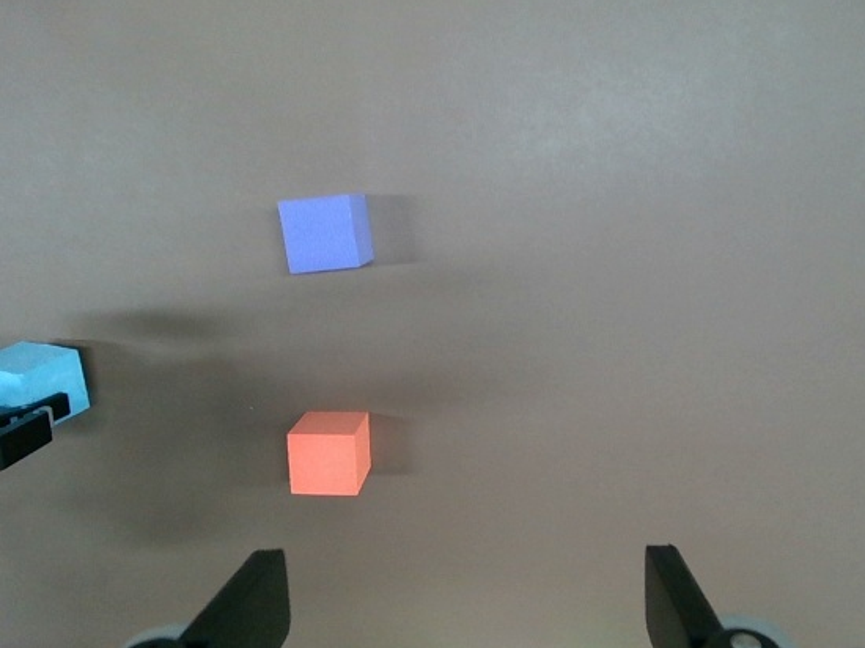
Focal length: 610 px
Input: In top-left-origin pixel coordinates, would checking whether the y of the orange block at column 331, row 452 is below the y of the purple block at column 324, row 233 numerically return true?
Options: no | yes
Output: no
Input: In a coordinate system for this image where y increases upward, would the purple block at column 324, row 233 get a higher y value than the orange block at column 331, row 452?
Options: yes | no
Output: yes
